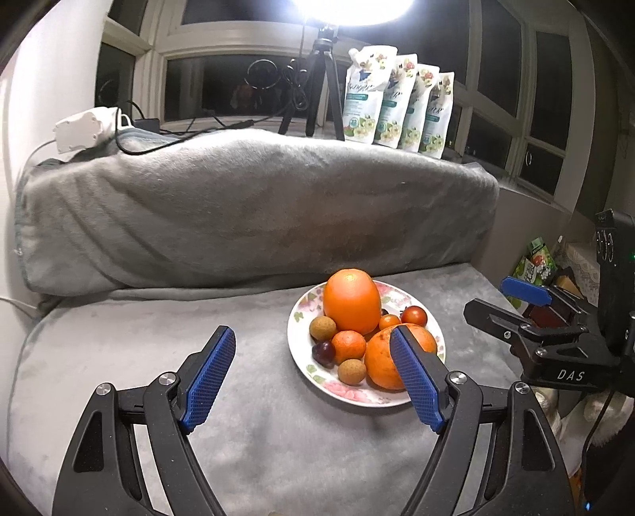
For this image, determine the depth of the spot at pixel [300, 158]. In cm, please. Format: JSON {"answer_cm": 25}
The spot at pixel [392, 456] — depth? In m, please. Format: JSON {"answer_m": 0.16}
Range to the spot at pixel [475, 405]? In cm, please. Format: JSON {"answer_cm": 6}
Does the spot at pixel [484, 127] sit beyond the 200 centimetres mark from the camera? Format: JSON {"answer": false}
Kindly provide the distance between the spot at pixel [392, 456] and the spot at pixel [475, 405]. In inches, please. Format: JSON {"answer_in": 6}
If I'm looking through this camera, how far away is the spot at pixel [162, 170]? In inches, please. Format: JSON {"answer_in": 8}
